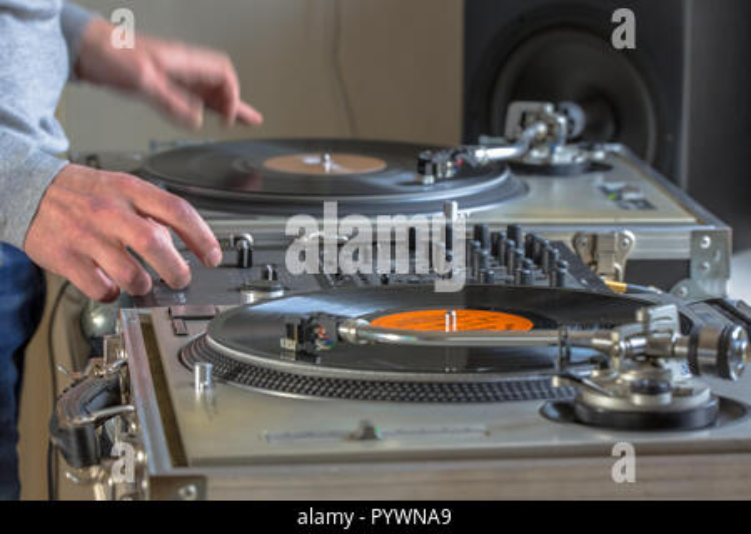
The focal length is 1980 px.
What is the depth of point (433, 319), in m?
1.273
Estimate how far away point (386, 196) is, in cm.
166.7
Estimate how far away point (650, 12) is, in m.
2.152
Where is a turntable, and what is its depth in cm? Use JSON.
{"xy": [479, 187], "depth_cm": 171.4}
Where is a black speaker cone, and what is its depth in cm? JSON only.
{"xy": [579, 85], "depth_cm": 218.6}
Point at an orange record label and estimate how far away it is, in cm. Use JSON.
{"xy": [454, 321], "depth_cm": 126.0}
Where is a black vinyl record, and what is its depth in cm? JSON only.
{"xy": [403, 366], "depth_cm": 117.2}
